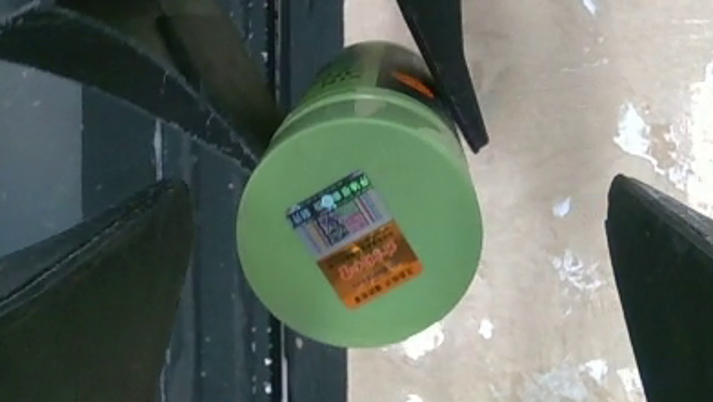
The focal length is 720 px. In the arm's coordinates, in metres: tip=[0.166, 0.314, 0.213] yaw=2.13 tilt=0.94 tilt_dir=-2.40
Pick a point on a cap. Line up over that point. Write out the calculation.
Cap: pixel (357, 222)
Where the gripper would land: (396, 193)
Offset right in the image: about -0.005 m
Offset up in the image: about -0.005 m
Image right, in the arm's axes = (cos(yaw), sin(yaw)) = (cos(2.13), sin(2.13)) = (-0.531, 0.848)
Image up, in the arm's axes = (-sin(yaw), cos(yaw)) = (-0.848, -0.531)
Move = offset right * image right + offset up * image up = -0.005 * (-0.531, 0.848) + (-0.005) * (-0.848, -0.531) = (0.007, -0.002) m
Goal = tip + move = (0.166, 0.314) + (0.007, -0.002) = (0.173, 0.312) m
Distance to move = sqrt(0.007^2 + (-0.002)^2) = 0.007 m
Lined up before the move (within 0.02 m)? 0.007 < 0.02, so yes
